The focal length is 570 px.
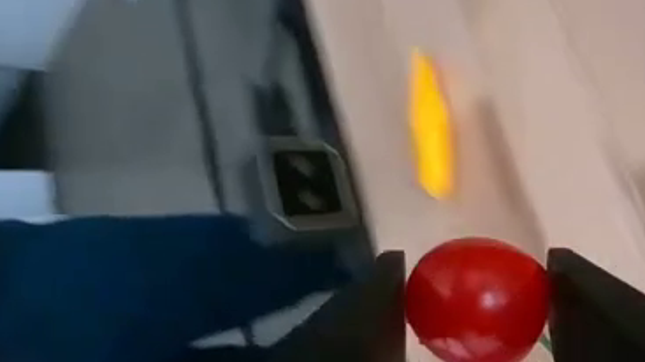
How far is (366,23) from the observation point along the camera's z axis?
301 millimetres

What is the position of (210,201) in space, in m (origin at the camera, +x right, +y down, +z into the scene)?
(-0.394, 0.072, 2.181)

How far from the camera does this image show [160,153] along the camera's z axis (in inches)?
98.62

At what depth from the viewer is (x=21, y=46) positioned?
136.98 inches

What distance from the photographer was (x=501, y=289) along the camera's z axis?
91 millimetres

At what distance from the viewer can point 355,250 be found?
11.40 inches

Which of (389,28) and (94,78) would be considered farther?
(94,78)

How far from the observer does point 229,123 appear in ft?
6.761

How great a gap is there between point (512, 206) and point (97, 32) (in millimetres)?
3165

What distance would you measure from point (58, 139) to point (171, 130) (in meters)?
1.380

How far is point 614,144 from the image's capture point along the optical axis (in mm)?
195

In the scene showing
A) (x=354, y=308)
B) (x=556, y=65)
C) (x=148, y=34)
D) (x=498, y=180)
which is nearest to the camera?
(x=354, y=308)

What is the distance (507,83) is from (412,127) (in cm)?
5.6

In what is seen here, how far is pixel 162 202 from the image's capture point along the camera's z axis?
8.154 feet

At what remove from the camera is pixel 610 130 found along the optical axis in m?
0.196

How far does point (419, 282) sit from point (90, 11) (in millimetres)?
3374

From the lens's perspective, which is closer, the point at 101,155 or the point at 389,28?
the point at 389,28

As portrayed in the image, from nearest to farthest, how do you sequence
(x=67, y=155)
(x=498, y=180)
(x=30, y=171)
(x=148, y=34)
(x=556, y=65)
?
1. (x=556, y=65)
2. (x=498, y=180)
3. (x=148, y=34)
4. (x=67, y=155)
5. (x=30, y=171)

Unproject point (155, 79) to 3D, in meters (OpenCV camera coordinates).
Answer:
(-0.679, -0.424, 2.542)

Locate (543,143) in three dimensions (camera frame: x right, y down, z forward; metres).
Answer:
(0.089, -0.015, 0.218)

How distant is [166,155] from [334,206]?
7.430ft

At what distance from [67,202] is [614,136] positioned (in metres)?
3.493

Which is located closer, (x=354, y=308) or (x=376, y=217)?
(x=354, y=308)
